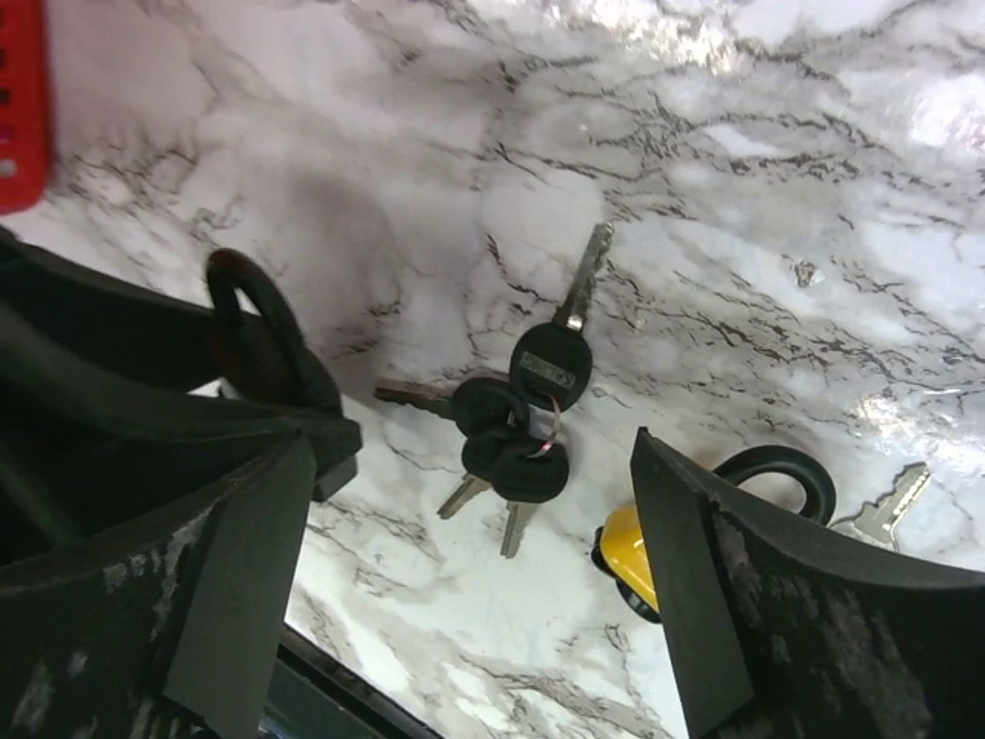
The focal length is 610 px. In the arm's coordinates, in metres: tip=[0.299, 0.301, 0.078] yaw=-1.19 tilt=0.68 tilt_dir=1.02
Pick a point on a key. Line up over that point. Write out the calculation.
Key: at (551, 354)
Spot straight below the gripper: (553, 379)
Offset right in the image ≈ 0.000 m
Offset up in the image ≈ 0.008 m
Image right, in the arm's axes = (cos(yaw), sin(yaw)) = (cos(-1.19), sin(-1.19)) = (0.372, -0.928)
Image up, in the arm's axes = (-sin(yaw), cos(yaw)) = (0.928, 0.372)
Move = offset right × image right + offset up × image up = 0.000 × (0.372, -0.928) + 0.008 × (0.928, 0.372) = (0.007, 0.003) m
Goal = tip + move = (0.299, 0.301) + (0.007, 0.003) = (0.306, 0.304) m
Distance to move = √(0.007² + 0.003²) = 0.008 m
Lined up to begin with (within 0.02 m)? 0.008 < 0.02, so yes
